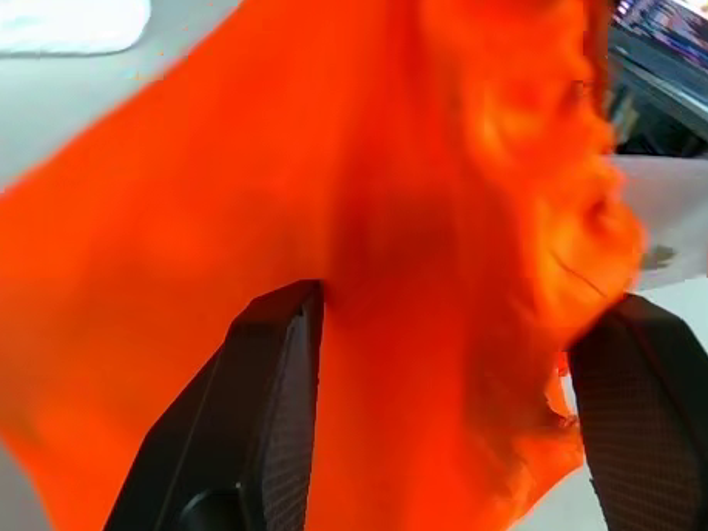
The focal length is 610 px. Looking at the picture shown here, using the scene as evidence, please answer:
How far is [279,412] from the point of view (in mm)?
70

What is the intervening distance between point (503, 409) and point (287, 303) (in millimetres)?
36

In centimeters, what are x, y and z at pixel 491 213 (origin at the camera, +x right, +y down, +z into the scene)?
(1.8, -0.7, 7.9)

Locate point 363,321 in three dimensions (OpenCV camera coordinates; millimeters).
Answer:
(2, 9, 103)

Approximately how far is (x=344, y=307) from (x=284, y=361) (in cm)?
3.1

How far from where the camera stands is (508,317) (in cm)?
8.3

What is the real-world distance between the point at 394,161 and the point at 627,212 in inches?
1.38

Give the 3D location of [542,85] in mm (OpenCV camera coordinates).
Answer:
(25, -24, 79)

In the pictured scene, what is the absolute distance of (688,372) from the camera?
2.72 inches

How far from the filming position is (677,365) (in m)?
0.070

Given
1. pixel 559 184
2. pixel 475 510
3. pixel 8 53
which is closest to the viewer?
pixel 559 184

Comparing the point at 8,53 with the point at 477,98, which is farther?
the point at 8,53

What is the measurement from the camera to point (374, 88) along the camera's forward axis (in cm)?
9.4

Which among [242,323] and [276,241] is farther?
[276,241]

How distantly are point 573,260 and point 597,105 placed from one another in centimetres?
2.1

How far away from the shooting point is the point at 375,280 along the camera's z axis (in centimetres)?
9.9

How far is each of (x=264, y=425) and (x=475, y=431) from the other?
0.137ft

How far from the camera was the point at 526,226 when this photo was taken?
7.7cm

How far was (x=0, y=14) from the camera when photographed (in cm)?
33.3

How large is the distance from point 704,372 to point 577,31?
0.152 ft

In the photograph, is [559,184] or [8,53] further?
[8,53]

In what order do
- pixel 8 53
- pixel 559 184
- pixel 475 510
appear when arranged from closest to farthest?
1. pixel 559 184
2. pixel 475 510
3. pixel 8 53

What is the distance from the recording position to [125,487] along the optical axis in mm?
65
